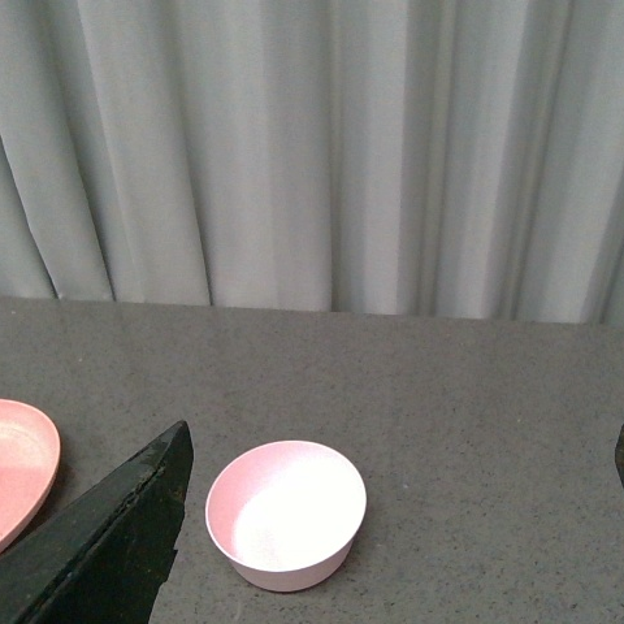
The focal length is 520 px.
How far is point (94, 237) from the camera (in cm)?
70.5
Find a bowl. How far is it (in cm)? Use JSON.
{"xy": [287, 514], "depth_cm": 44.1}
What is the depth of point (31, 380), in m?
0.60
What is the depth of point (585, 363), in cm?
63.4
